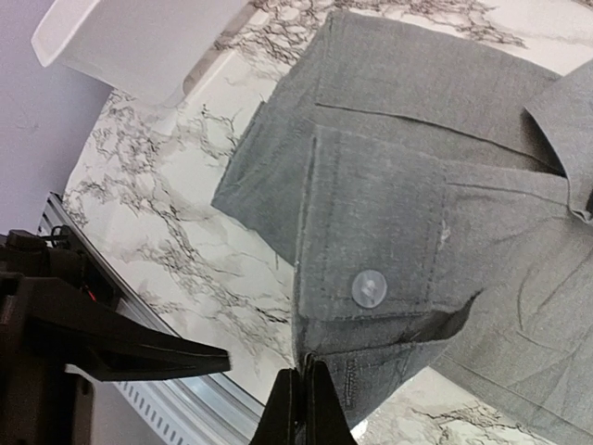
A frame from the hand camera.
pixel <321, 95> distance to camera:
10.6 in
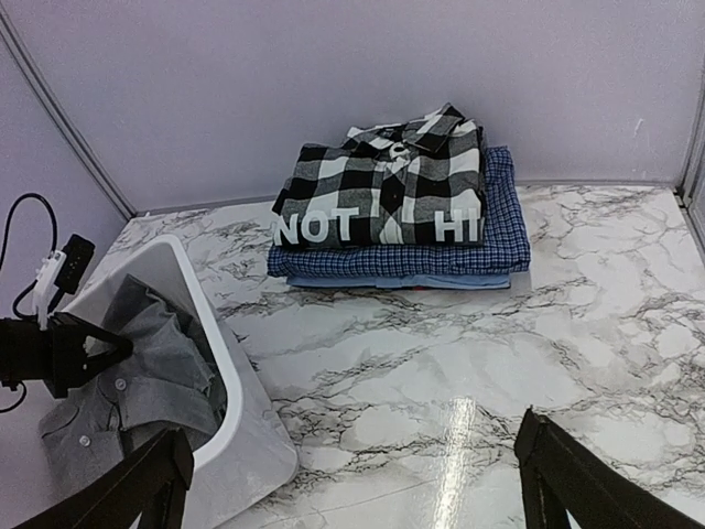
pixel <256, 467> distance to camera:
10.2 in
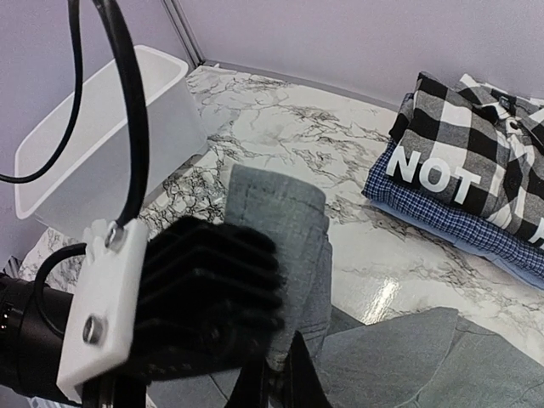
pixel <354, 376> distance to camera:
10.8 in
